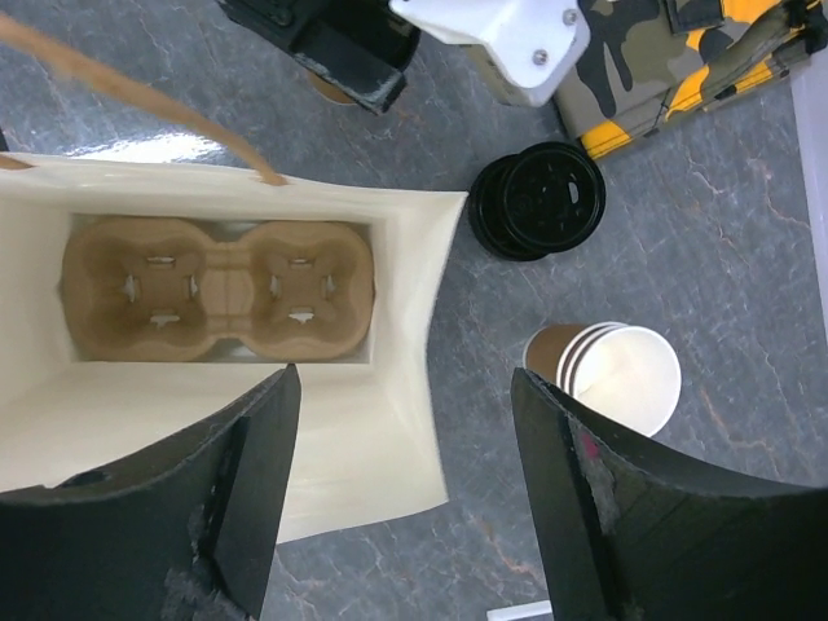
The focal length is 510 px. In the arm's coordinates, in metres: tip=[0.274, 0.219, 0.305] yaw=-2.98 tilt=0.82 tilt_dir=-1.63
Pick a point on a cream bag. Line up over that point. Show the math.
Cream bag: at (75, 414)
Where the gripper would land: (330, 315)
Error right in the image ≈ -0.156 m
Error up in the image ≈ -0.049 m
Image right, in the arm's axes = (cos(yaw), sin(yaw)) = (cos(-2.98), sin(-2.98)) = (-0.987, -0.161)
Image up, in the arm's axes = (-sin(yaw), cos(yaw)) = (0.161, -0.987)
Move = error right · image right + error up · image up = -0.156 · (-0.987, -0.161) + (-0.049) · (0.161, -0.987) = (0.146, 0.073) m
Goal = tip + move = (0.274, 0.219) + (0.146, 0.073) = (0.420, 0.292) m
Distance to move = √(0.146² + 0.073²) = 0.163 m
Already lined up (within 0.02 m)? 0.163 ≥ 0.02, so no
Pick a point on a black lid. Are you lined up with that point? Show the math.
Black lid: at (553, 194)
Where the gripper would land: (330, 315)
Error right in the image ≈ 0.186 m
Error up in the image ≈ 0.101 m
Image right, in the arm's axes = (cos(yaw), sin(yaw)) = (cos(-2.98), sin(-2.98)) = (-0.987, -0.161)
Image up, in the arm's axes = (-sin(yaw), cos(yaw)) = (0.161, -0.987)
Move = error right · image right + error up · image up = 0.186 · (-0.987, -0.161) + 0.101 · (0.161, -0.987) = (-0.167, -0.130) m
Goal = tip + move = (0.274, 0.219) + (-0.167, -0.130) = (0.107, 0.089) m
Distance to move = √((-0.167)² + (-0.130)²) = 0.212 m
Lined up (within 0.02 m)? 0.212 ≥ 0.02, so no
